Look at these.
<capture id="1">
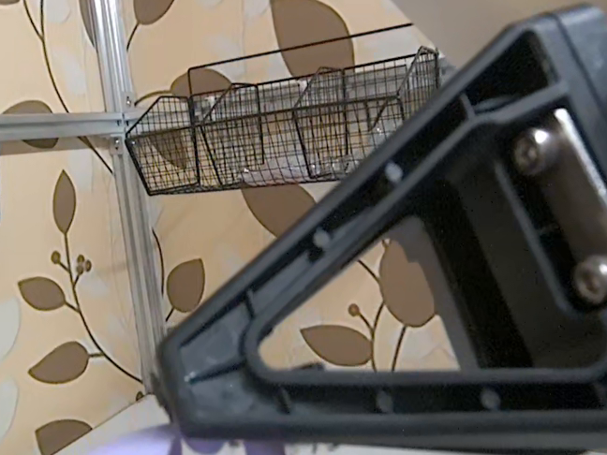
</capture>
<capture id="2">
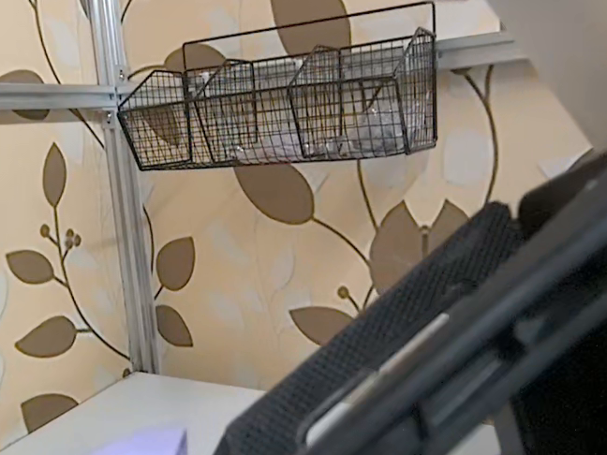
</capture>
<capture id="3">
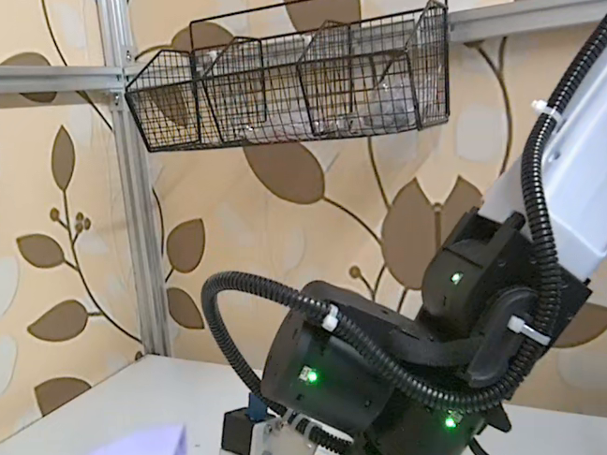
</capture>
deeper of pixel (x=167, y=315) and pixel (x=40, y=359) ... pixel (x=167, y=315)
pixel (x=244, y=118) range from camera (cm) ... 84.4
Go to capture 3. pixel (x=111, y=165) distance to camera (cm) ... 96.5
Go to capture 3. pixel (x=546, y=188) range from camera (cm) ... 35.0
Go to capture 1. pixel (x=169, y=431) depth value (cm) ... 8.7
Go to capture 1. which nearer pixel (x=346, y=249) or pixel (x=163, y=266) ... pixel (x=346, y=249)
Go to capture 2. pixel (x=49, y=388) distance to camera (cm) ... 85.4
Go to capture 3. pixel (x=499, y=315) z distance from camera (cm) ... 33.5
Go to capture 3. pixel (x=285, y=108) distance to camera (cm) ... 80.9
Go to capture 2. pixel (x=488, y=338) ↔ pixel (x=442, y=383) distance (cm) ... 0.7
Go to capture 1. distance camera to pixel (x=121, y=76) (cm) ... 97.4
